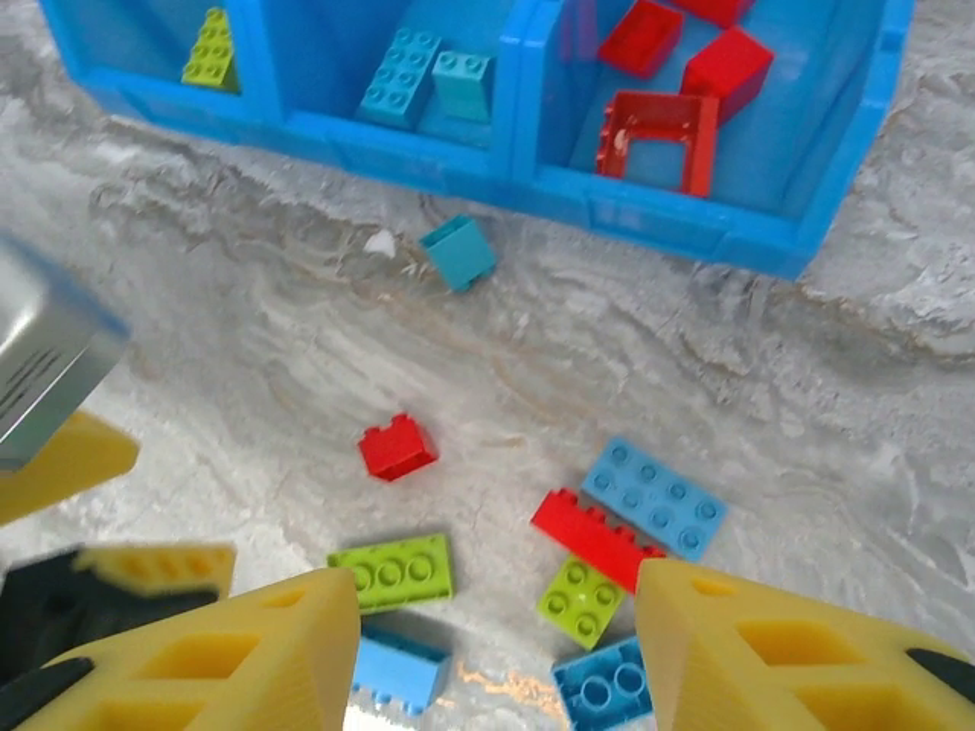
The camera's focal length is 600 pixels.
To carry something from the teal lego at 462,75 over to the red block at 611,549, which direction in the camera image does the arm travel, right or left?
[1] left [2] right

2

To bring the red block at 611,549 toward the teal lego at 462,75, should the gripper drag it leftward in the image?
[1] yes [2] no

1

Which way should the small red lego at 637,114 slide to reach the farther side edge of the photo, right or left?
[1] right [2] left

2

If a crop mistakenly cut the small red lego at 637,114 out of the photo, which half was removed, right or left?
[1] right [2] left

1

